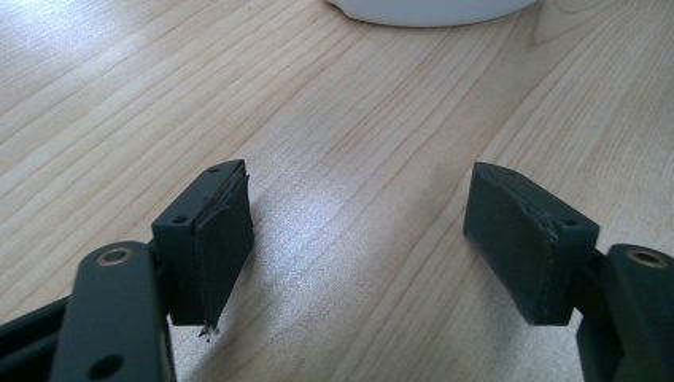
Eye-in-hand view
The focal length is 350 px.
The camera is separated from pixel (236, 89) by 5.1 in.
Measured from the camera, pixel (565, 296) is 2.5 in away.
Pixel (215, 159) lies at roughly 4.6 in from the camera.
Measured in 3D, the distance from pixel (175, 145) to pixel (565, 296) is 4.6 in.
